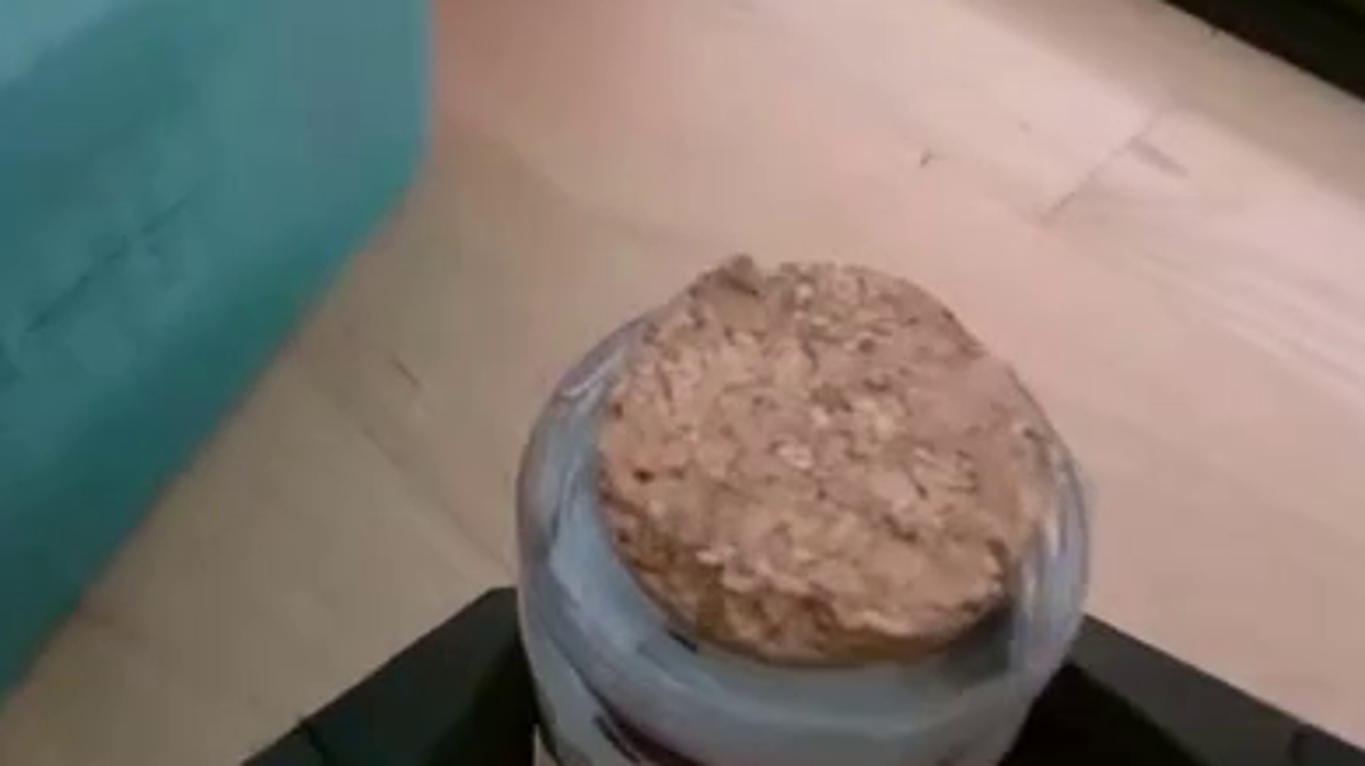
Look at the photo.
[request] the cork stopper, width
Round it. Reply in plain English.
[reply] Probably around 3 centimetres.
[request] Give the depth of the cork stopper relative to the camera. Round it. Reply in plain English.
[reply] 7 centimetres.
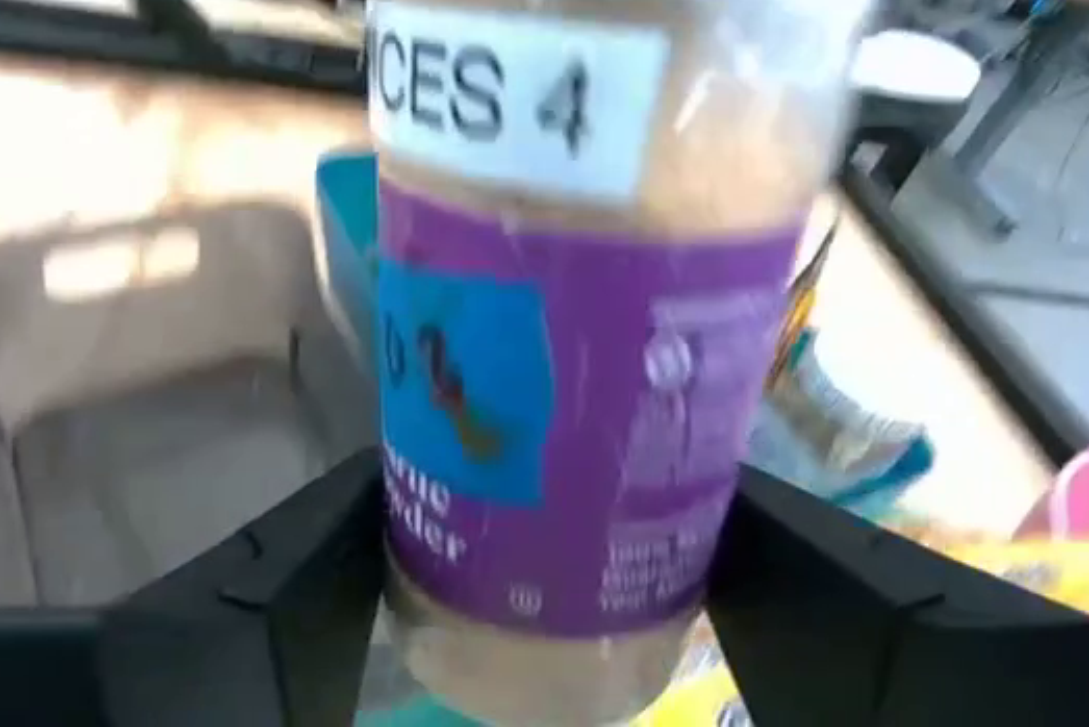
[request] the purple label, width
Round it. Reply in plain English.
[reply] Probably around 4 centimetres.
[request] Give the depth of the purple label relative to the camera. Round it. Reply in plain English.
[reply] 6 centimetres.
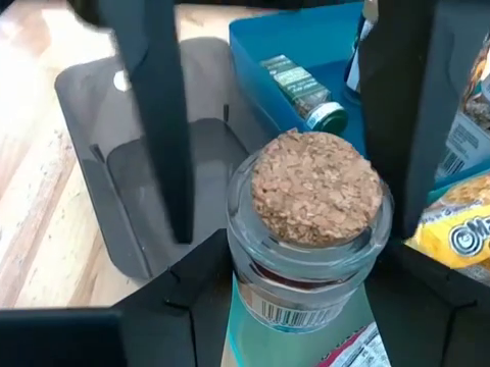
[request] Give the depth of the cork stopper at pixel 315,182 relative to the camera. Round it. Reply in plain English.
[reply] 7 centimetres.
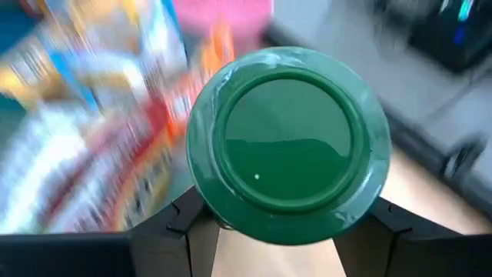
[request] Give the depth of the green lid relative to the camera. Round it. Reply in plain English.
[reply] 6 centimetres.
